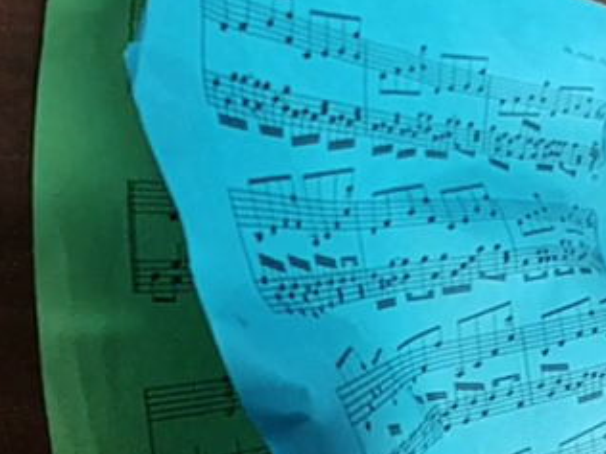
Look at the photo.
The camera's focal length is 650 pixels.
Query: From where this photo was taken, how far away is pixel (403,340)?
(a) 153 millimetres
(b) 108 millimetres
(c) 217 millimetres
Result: (a) 153 millimetres
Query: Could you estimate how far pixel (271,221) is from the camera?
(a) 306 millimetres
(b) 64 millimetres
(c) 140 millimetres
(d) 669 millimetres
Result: (c) 140 millimetres
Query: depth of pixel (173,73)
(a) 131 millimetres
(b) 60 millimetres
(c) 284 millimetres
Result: (a) 131 millimetres
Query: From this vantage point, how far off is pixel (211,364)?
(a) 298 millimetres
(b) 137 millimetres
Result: (b) 137 millimetres
